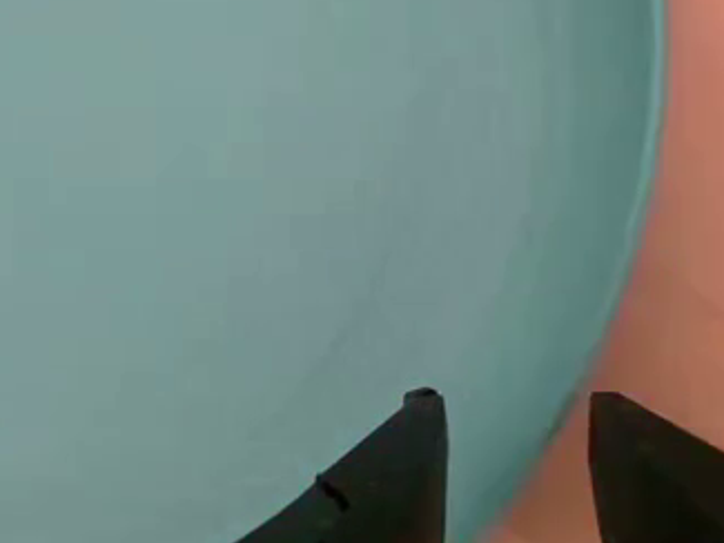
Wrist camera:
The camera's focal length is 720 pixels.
The range from the camera to the spot at pixel (x=455, y=499) is 137 mm.
In camera coordinates, the spot at pixel (x=12, y=481) has a depth of 164 mm.
The distance from the camera to the spot at pixel (x=299, y=190) comes out to 153 mm.
The spot at pixel (x=453, y=265) sits 144 mm from the camera.
In this image, the depth of the spot at pixel (x=678, y=446) is roughly 79 mm.
